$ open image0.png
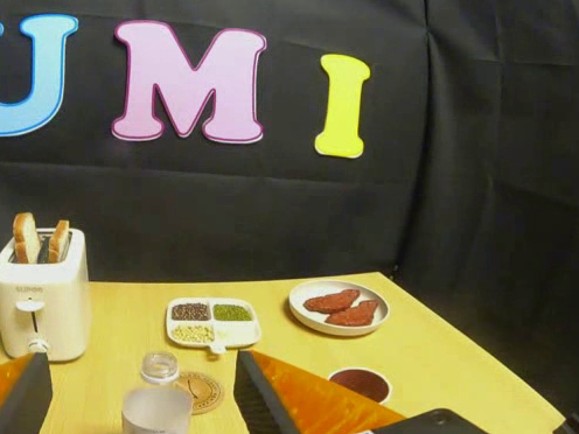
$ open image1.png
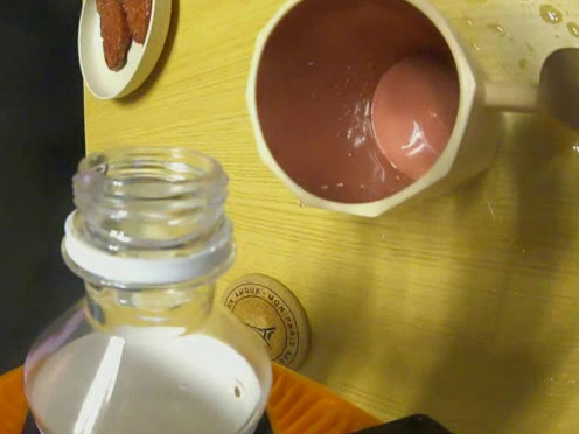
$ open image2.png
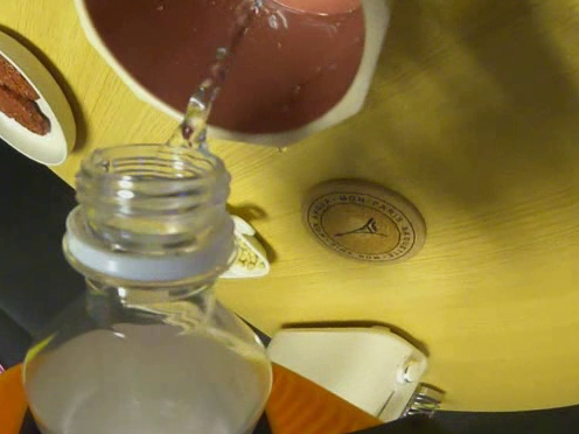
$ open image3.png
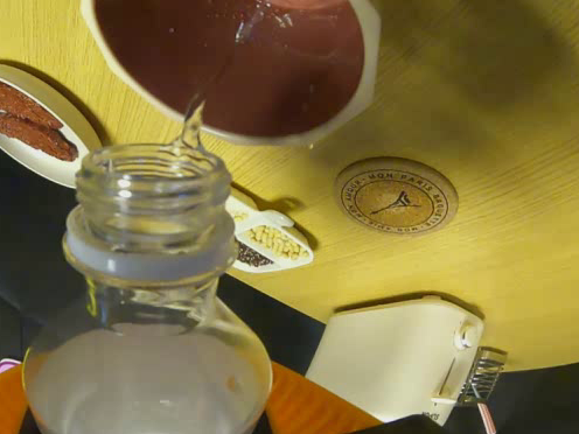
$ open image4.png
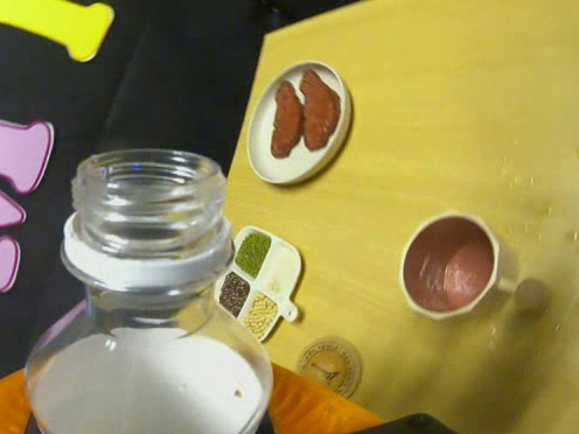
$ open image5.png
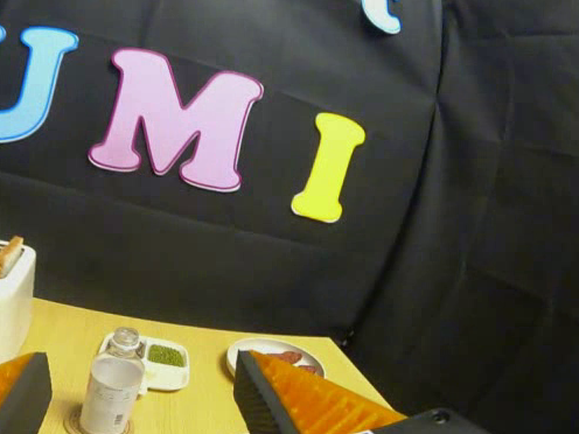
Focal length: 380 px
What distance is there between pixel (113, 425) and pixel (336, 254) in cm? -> 80.3 centimeters
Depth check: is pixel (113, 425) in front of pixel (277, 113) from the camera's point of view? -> yes
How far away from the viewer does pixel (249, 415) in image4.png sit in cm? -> 9.0 centimeters
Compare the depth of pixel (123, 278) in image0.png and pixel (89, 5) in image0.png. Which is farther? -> pixel (123, 278) in image0.png
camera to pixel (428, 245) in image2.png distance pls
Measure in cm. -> 30.2 centimeters
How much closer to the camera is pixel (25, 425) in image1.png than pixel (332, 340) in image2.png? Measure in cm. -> 34.8 centimeters
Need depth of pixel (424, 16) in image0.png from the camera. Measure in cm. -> 105.9 centimeters
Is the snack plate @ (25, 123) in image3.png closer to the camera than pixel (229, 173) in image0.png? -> yes
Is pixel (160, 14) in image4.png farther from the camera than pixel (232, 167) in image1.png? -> yes
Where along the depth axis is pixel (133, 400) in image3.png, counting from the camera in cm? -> 7.2 centimeters
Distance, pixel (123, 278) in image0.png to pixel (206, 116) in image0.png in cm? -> 46.3 centimeters
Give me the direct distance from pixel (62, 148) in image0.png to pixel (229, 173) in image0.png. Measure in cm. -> 37.6 centimeters
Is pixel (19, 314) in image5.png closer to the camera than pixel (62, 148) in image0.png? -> yes
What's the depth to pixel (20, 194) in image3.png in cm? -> 57.3 centimeters
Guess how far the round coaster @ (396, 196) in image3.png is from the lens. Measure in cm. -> 30.0 centimeters
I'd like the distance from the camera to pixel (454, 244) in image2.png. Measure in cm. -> 28.8 centimeters
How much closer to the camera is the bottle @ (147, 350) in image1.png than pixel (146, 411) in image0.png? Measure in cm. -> 17.3 centimeters
